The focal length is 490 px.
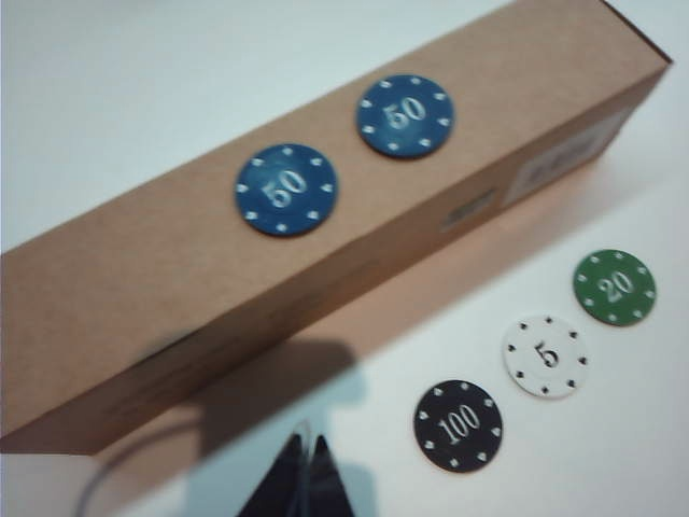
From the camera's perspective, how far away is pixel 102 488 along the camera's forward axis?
0.691 feet

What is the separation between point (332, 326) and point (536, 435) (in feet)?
0.338

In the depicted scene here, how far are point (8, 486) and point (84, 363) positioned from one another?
0.101 meters

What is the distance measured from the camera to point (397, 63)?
0.205 meters

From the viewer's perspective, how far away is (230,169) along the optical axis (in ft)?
0.616

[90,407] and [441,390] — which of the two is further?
[441,390]

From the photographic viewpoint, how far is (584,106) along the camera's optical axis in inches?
7.74

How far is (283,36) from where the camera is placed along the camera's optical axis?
297mm

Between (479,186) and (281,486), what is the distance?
153 mm

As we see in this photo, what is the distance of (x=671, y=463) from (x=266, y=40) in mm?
303

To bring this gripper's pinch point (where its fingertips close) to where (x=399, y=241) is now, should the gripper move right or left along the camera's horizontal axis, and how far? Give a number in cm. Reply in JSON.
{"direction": "right", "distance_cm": 2.9}

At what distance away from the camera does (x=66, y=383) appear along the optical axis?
0.161 m

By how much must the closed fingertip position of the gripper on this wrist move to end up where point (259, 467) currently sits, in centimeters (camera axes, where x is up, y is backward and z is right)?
(-5.2, -11.8, -3.1)

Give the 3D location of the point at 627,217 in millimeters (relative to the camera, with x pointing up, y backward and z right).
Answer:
(22, -253, 141)

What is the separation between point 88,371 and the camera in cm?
16.2

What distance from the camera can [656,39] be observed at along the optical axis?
11.56 inches

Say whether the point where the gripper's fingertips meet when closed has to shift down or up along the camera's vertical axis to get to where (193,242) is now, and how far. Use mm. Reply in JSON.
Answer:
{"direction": "up", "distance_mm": 44}

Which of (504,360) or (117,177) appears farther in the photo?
(117,177)

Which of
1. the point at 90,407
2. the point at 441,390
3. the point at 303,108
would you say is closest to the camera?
the point at 90,407

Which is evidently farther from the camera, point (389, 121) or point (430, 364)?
point (430, 364)

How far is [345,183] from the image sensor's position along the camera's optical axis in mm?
185

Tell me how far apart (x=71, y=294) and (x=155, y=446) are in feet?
0.276

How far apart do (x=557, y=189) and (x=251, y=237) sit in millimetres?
168

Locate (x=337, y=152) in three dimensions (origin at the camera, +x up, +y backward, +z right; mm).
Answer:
(42, -190, -6)

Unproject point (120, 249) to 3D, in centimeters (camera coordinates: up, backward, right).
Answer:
(0.4, -17.7, -8.4)

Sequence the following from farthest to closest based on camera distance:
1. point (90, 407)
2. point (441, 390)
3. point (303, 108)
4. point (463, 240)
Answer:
point (463, 240), point (441, 390), point (303, 108), point (90, 407)

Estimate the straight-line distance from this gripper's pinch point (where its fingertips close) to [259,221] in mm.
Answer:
101
